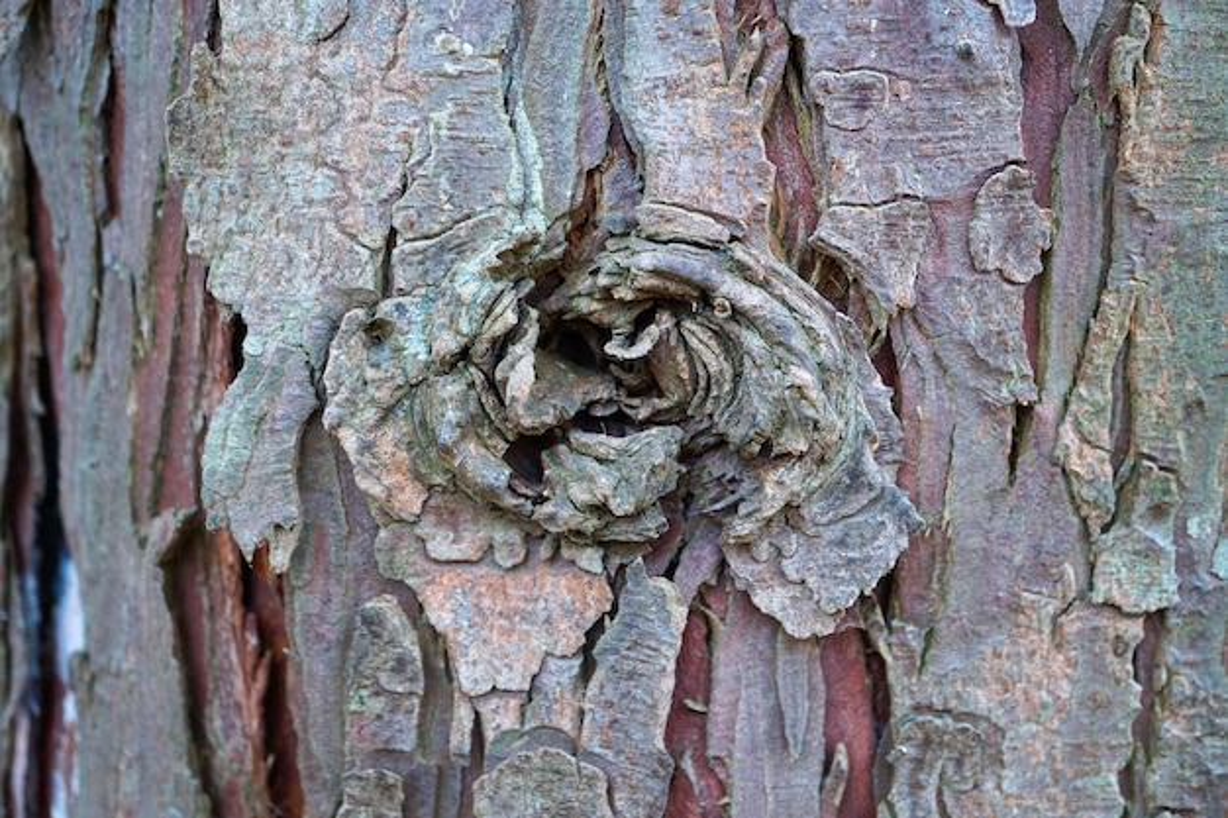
the light gray bark patch at x=1095, y=410 distance to camera ... 19 in
depth of the gnarled knot ... 19 in
line length the gnarled knot at x=624, y=407 to the light gray bark patch at x=1095, y=410 ... 5 in
the spot at pixel x=775, y=593 depth estimate ... 19 in
